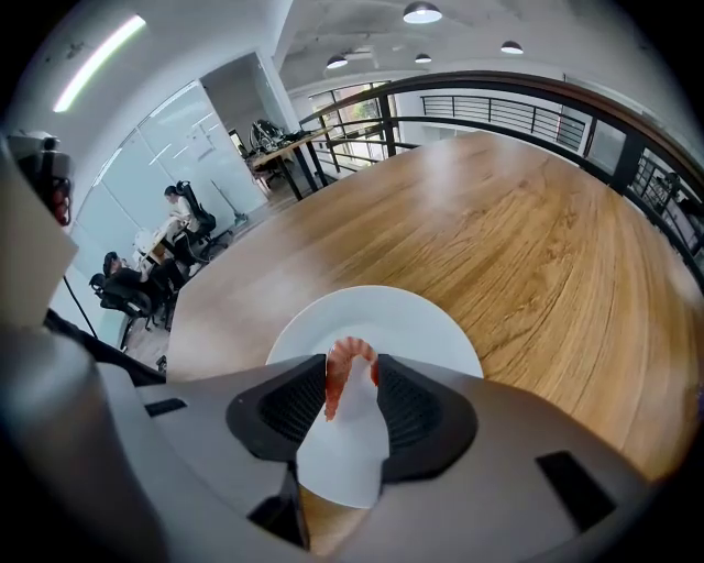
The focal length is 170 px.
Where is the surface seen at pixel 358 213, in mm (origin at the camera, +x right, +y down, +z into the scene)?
(6, -85, 215)

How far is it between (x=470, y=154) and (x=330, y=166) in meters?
2.284

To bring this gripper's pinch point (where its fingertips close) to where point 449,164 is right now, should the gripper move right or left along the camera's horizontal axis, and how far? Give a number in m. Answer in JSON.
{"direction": "right", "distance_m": 0.180}

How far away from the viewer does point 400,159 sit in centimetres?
29.4

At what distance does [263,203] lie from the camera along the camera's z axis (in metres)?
2.264

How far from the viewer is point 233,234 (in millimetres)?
1978

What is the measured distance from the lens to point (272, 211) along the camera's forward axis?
199.5 cm

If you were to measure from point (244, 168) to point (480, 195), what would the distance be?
2.707 meters

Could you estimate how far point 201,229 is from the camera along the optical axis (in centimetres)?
156.9

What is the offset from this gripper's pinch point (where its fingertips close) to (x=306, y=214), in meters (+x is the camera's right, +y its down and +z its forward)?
(-0.068, -0.153, 0.145)

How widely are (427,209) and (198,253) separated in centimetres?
268.3

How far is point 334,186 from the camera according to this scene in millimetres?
289

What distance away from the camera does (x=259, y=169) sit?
262.4 centimetres

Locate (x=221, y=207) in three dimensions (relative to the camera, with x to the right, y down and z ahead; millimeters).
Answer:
(-1907, -1018, 1938)

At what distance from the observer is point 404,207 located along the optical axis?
198 millimetres

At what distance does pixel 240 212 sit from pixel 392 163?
2676 millimetres

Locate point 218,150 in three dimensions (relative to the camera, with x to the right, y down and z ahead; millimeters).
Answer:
(-1734, -1639, 1465)

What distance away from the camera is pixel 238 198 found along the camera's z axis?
6.607 feet

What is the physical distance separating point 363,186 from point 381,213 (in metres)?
0.092

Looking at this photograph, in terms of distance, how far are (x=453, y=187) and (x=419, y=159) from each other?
0.427 ft
